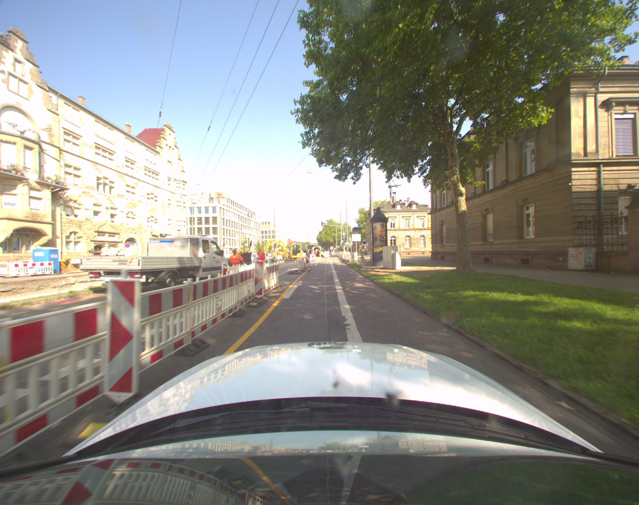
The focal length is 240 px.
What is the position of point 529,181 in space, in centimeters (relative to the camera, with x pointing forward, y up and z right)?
(1436, 415, 1237)

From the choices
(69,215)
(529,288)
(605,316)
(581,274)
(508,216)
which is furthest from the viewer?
(69,215)

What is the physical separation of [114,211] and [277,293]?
3567cm

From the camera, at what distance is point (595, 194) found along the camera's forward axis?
11.9 metres

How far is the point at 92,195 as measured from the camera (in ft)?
94.1

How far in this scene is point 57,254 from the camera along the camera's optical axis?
65.7ft

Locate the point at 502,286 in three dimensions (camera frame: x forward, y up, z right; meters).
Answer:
(7.84, -1.14, 5.86)

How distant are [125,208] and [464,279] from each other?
4157 centimetres

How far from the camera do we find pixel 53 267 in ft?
63.0

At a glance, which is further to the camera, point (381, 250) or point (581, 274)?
point (381, 250)

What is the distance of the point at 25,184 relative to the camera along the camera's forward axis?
21214mm

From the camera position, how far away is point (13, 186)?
68.4 ft

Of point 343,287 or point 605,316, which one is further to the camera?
point 343,287

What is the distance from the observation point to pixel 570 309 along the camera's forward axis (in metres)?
4.88

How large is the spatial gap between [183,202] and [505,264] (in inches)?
1975

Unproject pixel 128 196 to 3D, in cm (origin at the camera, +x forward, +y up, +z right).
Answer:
(3413, 762, -2797)

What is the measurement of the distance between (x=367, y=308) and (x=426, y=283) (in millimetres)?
4389

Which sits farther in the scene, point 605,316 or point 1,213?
point 1,213

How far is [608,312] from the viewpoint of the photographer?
4632 millimetres

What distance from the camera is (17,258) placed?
21398mm

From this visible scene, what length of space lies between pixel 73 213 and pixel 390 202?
193 ft

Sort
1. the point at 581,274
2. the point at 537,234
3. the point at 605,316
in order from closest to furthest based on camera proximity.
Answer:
the point at 605,316 → the point at 581,274 → the point at 537,234

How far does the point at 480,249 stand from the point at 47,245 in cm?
4015
